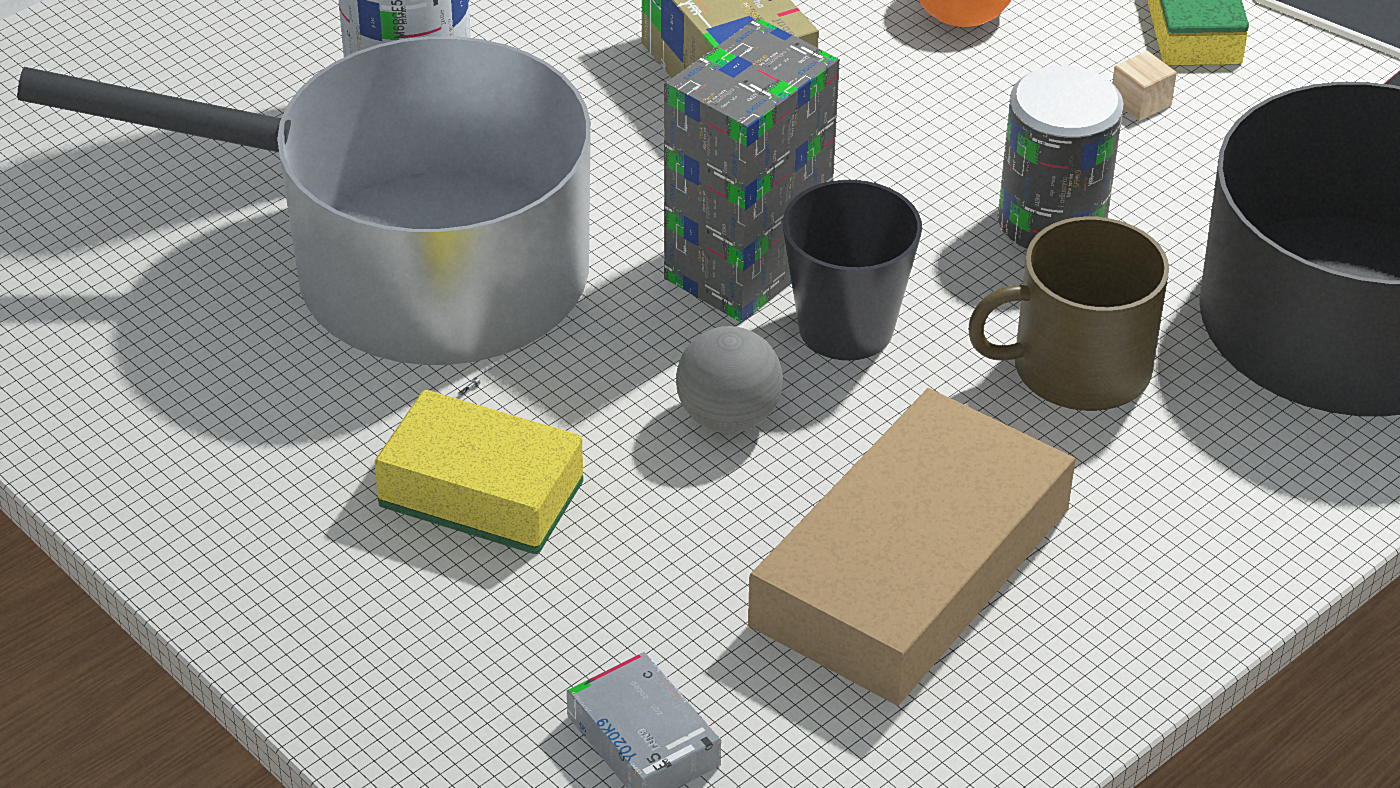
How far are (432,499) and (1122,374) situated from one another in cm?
44.0

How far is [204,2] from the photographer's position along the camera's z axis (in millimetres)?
2153

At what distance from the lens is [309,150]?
192.4 centimetres

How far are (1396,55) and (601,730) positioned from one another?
0.861 metres

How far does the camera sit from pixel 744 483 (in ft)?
5.904

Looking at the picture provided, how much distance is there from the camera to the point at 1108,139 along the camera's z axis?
1895mm

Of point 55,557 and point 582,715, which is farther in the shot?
point 55,557

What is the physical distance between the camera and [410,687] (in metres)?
1.678

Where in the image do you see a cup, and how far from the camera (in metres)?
(850,237), 1.894 metres

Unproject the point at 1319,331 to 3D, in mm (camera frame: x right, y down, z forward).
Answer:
(384, -39, 1807)

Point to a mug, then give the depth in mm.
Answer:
[1078, 336], 1807 mm

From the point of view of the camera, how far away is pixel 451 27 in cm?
196.3

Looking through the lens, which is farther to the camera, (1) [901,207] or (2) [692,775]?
(1) [901,207]

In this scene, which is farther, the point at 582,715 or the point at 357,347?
the point at 357,347

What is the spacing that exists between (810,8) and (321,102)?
41.7cm

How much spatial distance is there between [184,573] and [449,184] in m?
0.384

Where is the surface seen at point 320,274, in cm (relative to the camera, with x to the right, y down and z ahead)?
(-24.2, -7.6, 186.0)

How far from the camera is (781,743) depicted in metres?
1.651

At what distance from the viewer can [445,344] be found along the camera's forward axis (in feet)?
6.105
